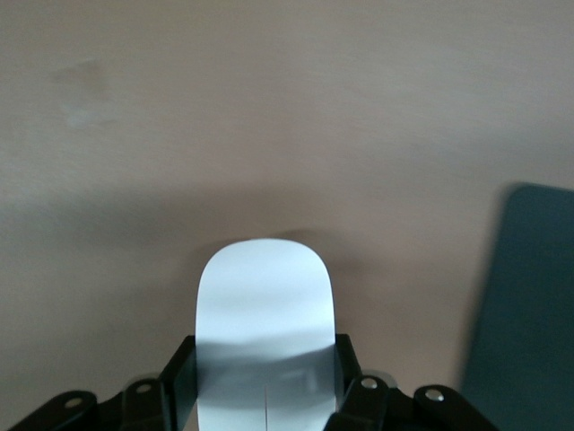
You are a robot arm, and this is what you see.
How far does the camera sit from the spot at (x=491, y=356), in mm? 196 mm
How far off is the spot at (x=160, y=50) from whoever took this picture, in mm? 165 mm
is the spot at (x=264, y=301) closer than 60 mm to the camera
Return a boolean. false
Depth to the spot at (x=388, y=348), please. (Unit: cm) 19.4 cm
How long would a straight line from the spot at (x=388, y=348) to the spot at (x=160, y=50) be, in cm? 19.5 cm
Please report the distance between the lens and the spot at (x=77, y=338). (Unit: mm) 188 mm
